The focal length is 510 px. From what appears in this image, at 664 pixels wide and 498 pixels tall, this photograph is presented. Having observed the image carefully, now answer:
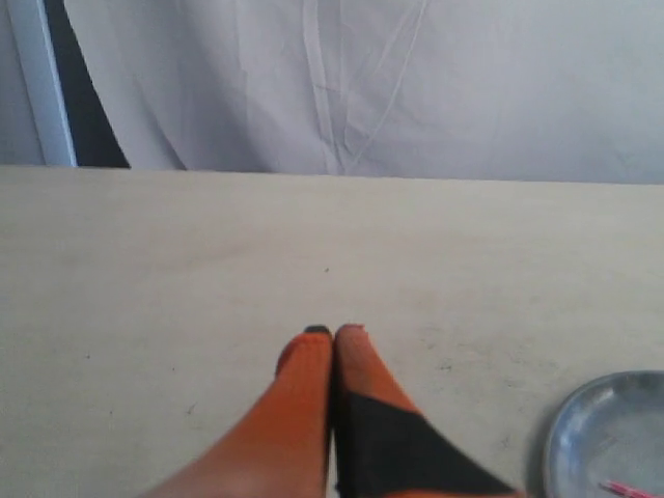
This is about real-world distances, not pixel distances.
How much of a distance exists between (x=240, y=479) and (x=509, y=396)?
14.70 inches

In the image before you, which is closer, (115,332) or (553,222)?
(115,332)

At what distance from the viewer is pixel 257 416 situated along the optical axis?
7.8cm

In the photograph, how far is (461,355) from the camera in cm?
42.2

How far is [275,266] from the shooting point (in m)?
0.51

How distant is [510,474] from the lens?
334 millimetres

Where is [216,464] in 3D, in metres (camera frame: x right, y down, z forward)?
(-0.014, 0.030, 0.064)

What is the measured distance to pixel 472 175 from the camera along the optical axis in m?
0.86

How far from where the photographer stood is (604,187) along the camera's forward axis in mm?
755

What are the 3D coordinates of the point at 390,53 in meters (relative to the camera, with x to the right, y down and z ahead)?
(0.087, -0.254, 0.754)

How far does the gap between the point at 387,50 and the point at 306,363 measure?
0.72 metres

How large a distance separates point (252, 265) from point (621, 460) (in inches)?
13.23

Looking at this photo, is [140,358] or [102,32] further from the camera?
[102,32]

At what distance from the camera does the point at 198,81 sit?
0.76 metres

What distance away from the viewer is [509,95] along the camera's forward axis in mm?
797

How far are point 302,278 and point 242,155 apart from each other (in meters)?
0.38

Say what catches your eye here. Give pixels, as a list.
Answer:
- pink stick [627,491]

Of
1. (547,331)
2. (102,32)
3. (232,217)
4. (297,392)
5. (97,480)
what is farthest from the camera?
(102,32)
